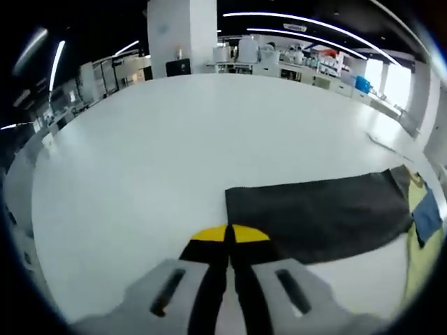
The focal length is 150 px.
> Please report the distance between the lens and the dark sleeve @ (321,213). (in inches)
I'd say 5.2 in.
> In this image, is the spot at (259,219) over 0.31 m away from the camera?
no
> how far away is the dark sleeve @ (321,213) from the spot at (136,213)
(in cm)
About 20.8 cm, straight-line.
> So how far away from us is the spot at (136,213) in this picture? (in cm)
About 13.9 cm from the camera.
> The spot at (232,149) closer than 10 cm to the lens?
no
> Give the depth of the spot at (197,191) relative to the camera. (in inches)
Roughly 6.5 in from the viewpoint.
